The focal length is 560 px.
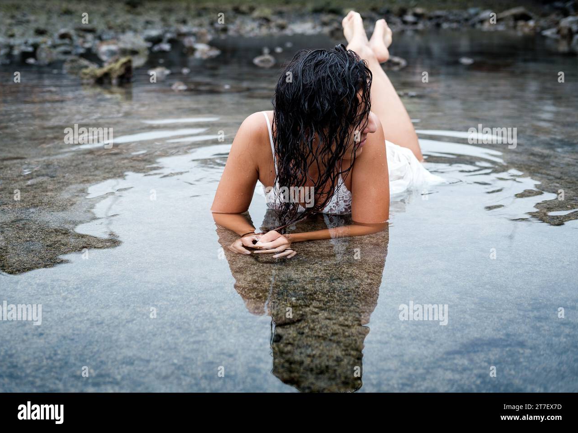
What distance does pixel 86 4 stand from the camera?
23370 millimetres

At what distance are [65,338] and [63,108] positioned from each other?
16.0 feet

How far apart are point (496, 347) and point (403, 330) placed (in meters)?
0.32

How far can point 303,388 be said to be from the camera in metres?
1.71

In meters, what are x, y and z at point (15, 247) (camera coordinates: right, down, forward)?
(-1.32, 0.15, 2.69)

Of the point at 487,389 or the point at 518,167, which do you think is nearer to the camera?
the point at 487,389

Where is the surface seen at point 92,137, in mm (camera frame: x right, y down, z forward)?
(-1750, -700, 4971)

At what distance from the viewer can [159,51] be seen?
521 inches

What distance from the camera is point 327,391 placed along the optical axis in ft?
5.57

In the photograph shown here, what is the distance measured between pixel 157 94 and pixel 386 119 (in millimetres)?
4223

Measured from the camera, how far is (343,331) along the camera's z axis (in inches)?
79.1

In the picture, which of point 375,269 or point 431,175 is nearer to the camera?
point 375,269

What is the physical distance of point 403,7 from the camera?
990 inches

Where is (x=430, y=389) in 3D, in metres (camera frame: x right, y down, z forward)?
(0.43, 0.53, 1.71)

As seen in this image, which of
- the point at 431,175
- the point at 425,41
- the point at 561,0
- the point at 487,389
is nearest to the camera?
the point at 487,389

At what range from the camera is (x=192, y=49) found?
1327 cm

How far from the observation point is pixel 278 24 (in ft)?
71.1

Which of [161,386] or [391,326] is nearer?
[161,386]

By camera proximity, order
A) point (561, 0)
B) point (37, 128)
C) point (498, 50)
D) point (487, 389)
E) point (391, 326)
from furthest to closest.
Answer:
point (561, 0)
point (498, 50)
point (37, 128)
point (391, 326)
point (487, 389)

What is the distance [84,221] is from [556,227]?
2.57 m

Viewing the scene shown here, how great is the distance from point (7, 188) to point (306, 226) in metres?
1.94

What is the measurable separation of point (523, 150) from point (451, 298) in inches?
113

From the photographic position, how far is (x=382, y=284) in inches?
94.5
